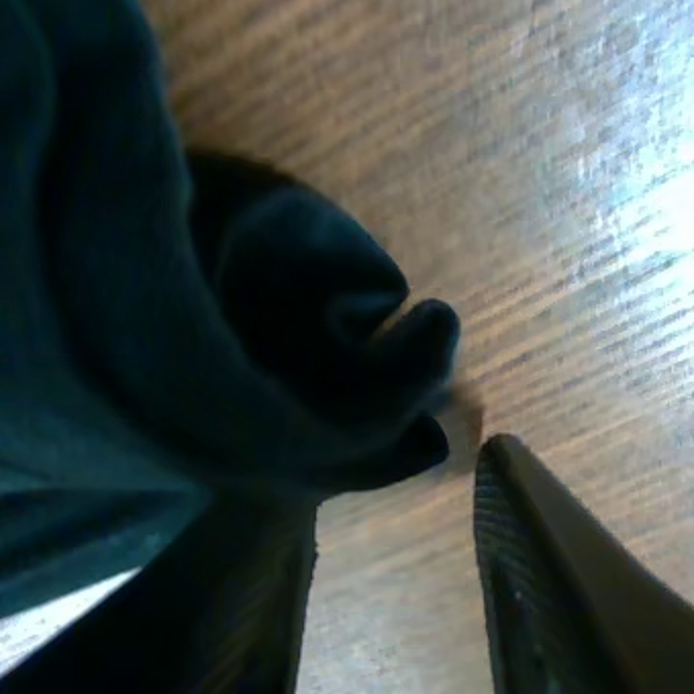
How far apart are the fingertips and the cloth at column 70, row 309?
Around 55 mm to the cloth at column 70, row 309.
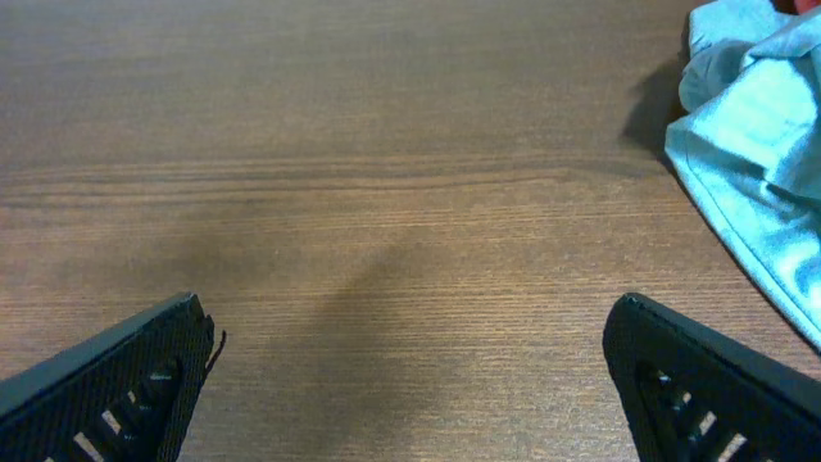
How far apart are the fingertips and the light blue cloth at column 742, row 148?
Around 237 mm to the light blue cloth at column 742, row 148.
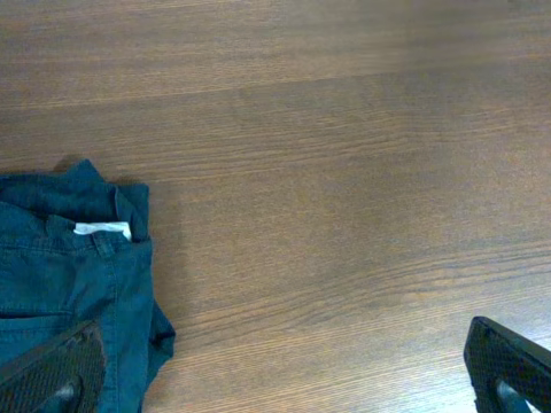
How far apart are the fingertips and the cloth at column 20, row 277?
Around 329 mm to the cloth at column 20, row 277.
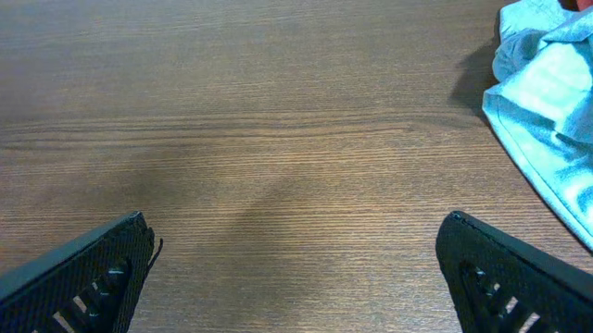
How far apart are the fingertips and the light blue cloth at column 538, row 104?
Around 238 mm to the light blue cloth at column 538, row 104.
